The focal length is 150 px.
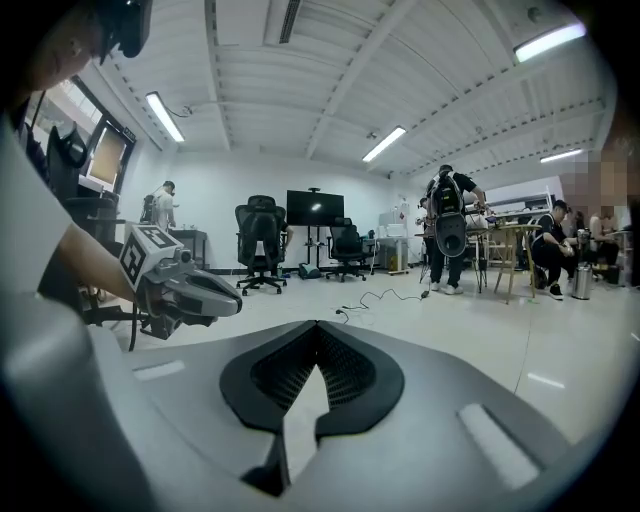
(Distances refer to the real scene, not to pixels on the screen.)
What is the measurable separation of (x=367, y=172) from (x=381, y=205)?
3.376ft

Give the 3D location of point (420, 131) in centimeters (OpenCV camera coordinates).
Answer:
(194.1, -229.1, 210.8)

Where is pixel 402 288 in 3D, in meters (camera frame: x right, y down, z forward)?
(1.090, 0.492, 1.798)

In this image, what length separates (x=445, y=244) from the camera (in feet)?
4.375

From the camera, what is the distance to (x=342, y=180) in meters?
3.649

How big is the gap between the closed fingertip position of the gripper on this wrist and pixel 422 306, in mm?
1459

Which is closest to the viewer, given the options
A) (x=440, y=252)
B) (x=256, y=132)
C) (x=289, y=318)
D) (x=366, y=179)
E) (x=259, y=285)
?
(x=289, y=318)

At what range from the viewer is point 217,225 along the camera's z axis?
107.69 inches

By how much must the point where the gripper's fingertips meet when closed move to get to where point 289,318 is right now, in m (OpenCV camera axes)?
(-0.211, 0.443, 0.935)

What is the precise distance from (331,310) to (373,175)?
413.7 cm

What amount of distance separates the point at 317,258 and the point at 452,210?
2.537 m

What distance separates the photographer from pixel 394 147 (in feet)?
9.216

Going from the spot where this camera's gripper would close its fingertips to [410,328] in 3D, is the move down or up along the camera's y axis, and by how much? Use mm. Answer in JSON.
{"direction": "down", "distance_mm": 442}

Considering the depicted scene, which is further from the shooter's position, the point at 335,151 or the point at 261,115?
the point at 335,151

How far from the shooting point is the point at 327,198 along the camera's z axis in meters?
3.115

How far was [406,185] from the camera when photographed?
4.184 m

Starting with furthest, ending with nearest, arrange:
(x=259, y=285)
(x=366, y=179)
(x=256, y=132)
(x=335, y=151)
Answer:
1. (x=366, y=179)
2. (x=335, y=151)
3. (x=256, y=132)
4. (x=259, y=285)

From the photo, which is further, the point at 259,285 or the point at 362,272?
the point at 362,272

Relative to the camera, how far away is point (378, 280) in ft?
7.855

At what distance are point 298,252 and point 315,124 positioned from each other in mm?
2643

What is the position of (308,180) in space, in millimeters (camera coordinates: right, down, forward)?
(-251, -1664, 3365)

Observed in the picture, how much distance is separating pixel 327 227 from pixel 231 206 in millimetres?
2123

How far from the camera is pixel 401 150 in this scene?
3024mm

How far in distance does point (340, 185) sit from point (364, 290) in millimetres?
2824

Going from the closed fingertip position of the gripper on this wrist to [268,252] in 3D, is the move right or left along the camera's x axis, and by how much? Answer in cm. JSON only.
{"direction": "left", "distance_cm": 54.3}

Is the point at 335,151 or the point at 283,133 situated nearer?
the point at 283,133

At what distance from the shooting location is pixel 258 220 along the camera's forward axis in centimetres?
151.5
